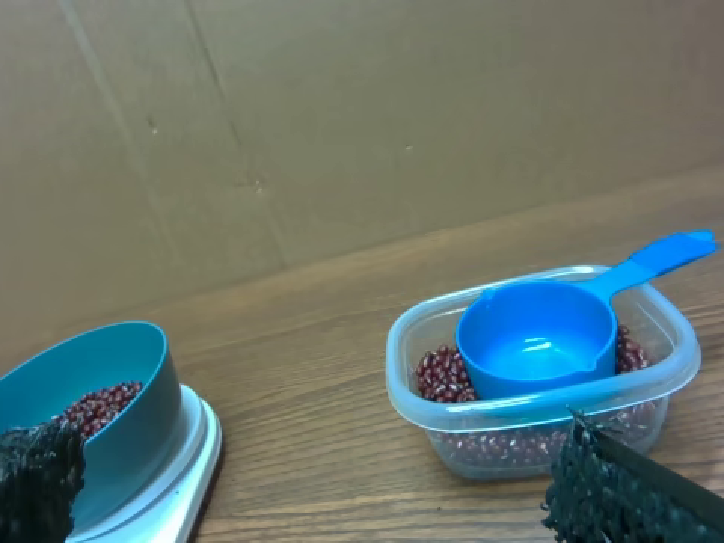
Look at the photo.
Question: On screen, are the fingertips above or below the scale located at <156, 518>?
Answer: above

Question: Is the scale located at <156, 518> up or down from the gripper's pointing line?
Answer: down

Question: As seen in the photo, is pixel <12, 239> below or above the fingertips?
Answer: above

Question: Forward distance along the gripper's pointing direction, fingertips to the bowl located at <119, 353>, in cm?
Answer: 26.3 centimetres

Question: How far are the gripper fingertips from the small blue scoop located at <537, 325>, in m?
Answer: 0.264 metres

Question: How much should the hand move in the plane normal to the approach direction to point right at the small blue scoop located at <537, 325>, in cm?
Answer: right: 13.8 centimetres, down: 9.4 centimetres

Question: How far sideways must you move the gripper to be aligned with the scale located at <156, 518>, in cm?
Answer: left: 10.9 centimetres

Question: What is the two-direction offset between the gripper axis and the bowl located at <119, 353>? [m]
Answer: left: 0.170 metres, down: 0.158 metres

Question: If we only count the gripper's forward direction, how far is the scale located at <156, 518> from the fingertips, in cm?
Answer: 14.4 centimetres

